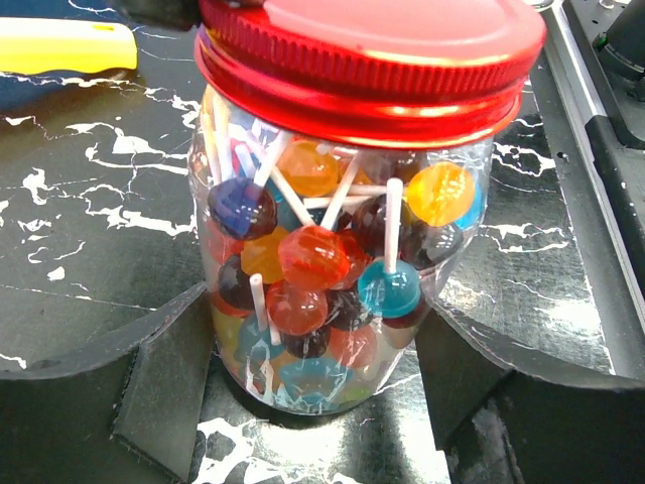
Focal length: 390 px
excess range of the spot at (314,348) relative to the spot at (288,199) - 0.026 m
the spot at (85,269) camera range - 0.173 m
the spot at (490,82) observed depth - 0.057 m
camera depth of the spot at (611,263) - 0.234 m
